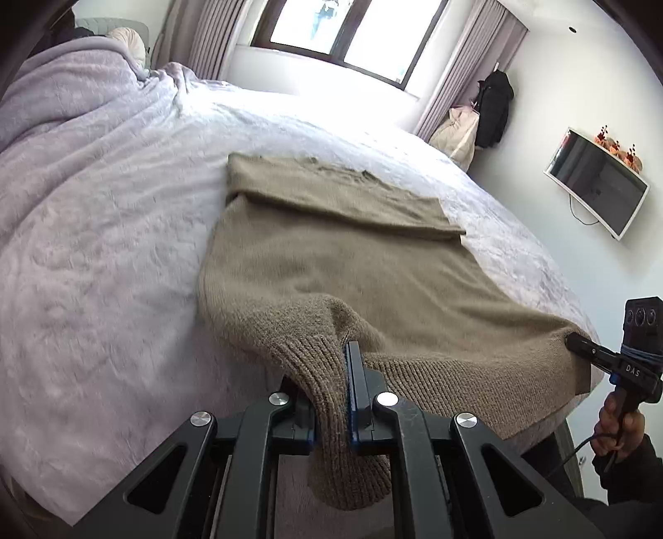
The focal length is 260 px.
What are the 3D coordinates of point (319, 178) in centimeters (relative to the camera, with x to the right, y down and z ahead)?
(-2.2, -17.3, 39.4)

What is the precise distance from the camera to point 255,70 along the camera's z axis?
1.25 metres

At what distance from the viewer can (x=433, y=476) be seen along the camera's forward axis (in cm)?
4.4

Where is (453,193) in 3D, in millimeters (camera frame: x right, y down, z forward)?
(341, -259, 638)

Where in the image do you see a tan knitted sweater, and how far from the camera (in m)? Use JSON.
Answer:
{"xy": [332, 257], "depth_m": 0.269}

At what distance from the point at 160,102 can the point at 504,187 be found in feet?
6.57

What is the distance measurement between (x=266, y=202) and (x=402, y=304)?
20.1cm

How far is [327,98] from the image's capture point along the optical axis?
1.48 metres

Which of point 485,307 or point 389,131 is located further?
point 389,131

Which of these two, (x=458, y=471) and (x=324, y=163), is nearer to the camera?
(x=458, y=471)

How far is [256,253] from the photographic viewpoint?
235mm

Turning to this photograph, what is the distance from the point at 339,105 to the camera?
154.0 centimetres

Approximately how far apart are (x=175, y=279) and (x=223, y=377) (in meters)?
0.09

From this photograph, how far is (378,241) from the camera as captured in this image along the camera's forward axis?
32.6 centimetres

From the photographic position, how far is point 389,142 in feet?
2.90

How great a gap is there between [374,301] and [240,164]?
0.28 metres

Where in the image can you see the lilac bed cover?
(103, 248)

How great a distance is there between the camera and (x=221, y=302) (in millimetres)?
168

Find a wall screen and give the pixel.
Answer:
(596,182)

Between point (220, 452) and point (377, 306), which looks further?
point (377, 306)
